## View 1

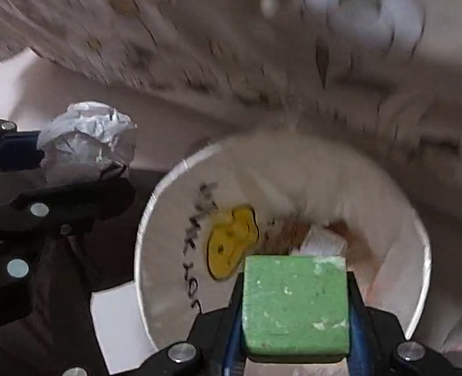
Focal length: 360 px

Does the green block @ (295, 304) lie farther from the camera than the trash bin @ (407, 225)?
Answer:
no
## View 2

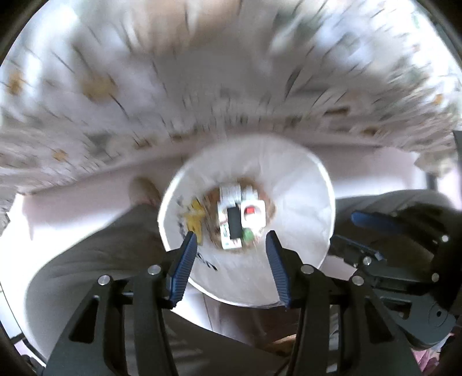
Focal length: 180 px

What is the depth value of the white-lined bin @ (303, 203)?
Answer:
318 mm
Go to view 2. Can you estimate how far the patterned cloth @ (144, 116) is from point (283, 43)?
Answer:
108 mm
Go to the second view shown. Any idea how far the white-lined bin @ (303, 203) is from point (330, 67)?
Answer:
266 mm
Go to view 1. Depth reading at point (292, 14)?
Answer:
143 mm
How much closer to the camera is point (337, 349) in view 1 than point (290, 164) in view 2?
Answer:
199 mm
